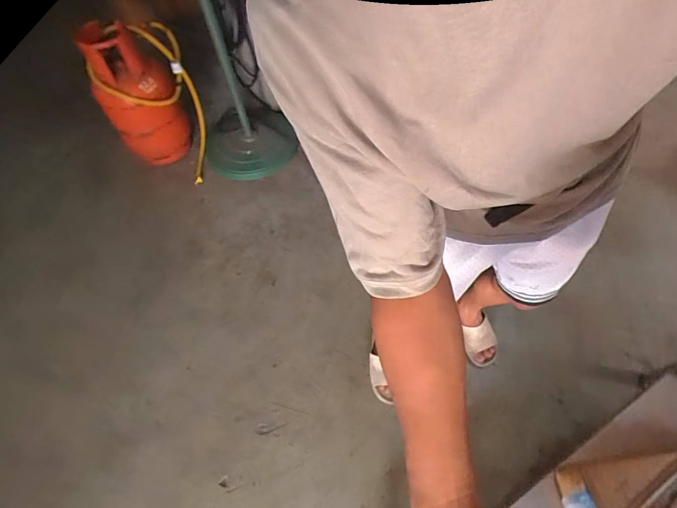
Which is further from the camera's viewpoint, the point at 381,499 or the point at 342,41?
the point at 381,499

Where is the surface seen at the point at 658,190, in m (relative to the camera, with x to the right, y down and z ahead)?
(1.567, -0.310, 1.834)

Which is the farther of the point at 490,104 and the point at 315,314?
the point at 315,314

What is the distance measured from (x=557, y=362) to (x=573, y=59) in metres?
1.338

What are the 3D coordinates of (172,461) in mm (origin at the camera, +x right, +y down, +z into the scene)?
(-571, 713, 1291)

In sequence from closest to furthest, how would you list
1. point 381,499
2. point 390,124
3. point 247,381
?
1. point 390,124
2. point 381,499
3. point 247,381

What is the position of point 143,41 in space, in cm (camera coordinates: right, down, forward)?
(-78.6, -85.7, 150.9)

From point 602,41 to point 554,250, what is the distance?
494 millimetres

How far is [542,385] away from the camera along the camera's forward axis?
4.215 ft

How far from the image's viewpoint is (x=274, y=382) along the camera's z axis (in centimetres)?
135.3

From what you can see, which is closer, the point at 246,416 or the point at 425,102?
the point at 425,102

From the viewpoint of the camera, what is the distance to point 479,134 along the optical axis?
12.17 inches

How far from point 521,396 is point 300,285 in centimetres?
88.3

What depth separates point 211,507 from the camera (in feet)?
3.732

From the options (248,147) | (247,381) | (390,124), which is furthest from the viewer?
(248,147)

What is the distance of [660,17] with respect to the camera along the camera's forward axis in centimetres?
22.7

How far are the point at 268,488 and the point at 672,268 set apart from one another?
1.783 metres

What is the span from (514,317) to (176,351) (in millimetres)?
1258

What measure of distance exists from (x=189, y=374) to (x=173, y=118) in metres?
1.189

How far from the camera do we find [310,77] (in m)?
0.245

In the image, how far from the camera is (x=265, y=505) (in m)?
1.128

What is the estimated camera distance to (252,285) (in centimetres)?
153.4

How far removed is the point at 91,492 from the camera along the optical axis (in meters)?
1.178
